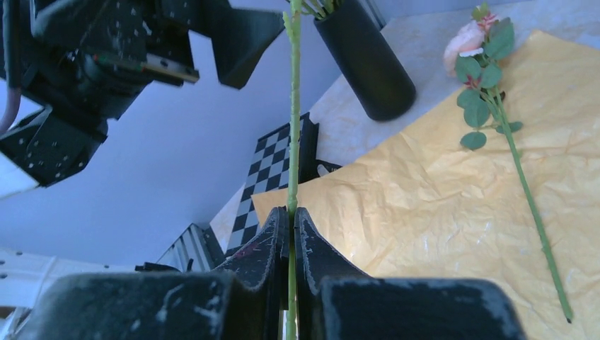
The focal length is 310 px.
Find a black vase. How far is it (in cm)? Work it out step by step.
Location: (371, 69)
Edge pixels: (344, 75), (389, 46)
Size in the image = √((389 - 344)² + (75 - 46)²) = 54 px
Physical size ≈ 8.3 cm
Depth = focal length × physical size / size in the image = 310 × 8.3 / 54 = 47.6 cm
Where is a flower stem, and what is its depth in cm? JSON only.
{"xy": [546, 248], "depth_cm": 29.1}
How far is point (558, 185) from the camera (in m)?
0.32
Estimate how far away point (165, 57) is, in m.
0.24
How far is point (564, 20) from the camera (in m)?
0.45
